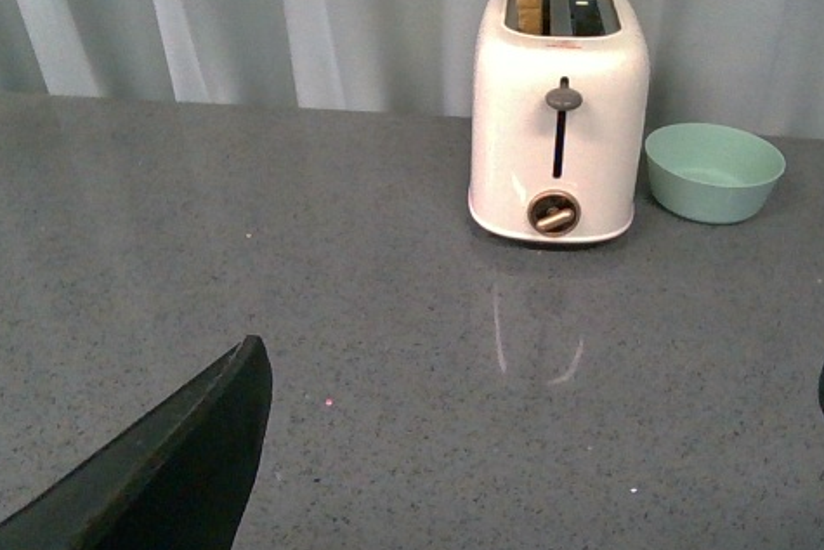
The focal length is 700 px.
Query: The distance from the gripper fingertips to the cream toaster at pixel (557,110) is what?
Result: 38.3 cm
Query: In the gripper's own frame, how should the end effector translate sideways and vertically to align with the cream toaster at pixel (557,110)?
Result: 4.5 cm right, then 10.1 cm down
